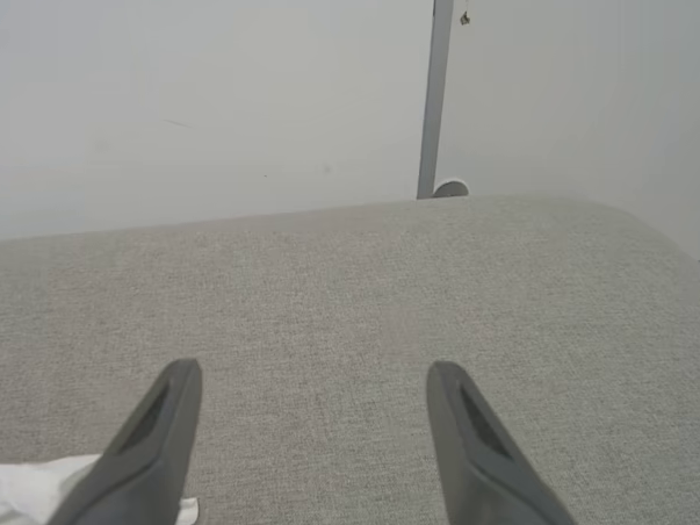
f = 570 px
[request] How far away from the viewer does the spot at pixel <628, 108> sit? Use a full sentence.
[reply] The photo places the spot at pixel <628, 108> at a depth of 70.9 centimeters.
[request] In this picture, how far from the camera is the spot at pixel <368, 488>? Use a full sentence.
[reply] Relative to the camera, the spot at pixel <368, 488> sits at a depth of 23.9 centimeters.
[request] What distance separates the spot at pixel <403, 289> from the camera? Tell me briefly.
[reply] The spot at pixel <403, 289> sits 35.0 centimeters from the camera.
[request] What distance is the spot at pixel <291, 254> from the camera at? Use a full sentence.
[reply] The z-distance from the camera to the spot at pixel <291, 254> is 37.8 centimeters.
[request] Estimate the distance that separates the spot at pixel <642, 130> and the spot at pixel <255, 324>. Use a full sentence.
[reply] A straight line from the spot at pixel <642, 130> to the spot at pixel <255, 324> would be 61.5 centimeters long.
[request] Depth estimate for the spot at pixel <2, 373>, please. Use a full sentence.
[reply] In this image, the depth of the spot at pixel <2, 373> is roughly 27.9 centimeters.
[request] Depth reading at the spot at pixel <255, 324>? Use a full sentence.
[reply] The estimated depth of the spot at pixel <255, 324> from the camera is 31.6 centimeters.
[request] Find the depth of the spot at pixel <642, 130>. Use a full sentence.
[reply] The photo places the spot at pixel <642, 130> at a depth of 73.3 centimeters.
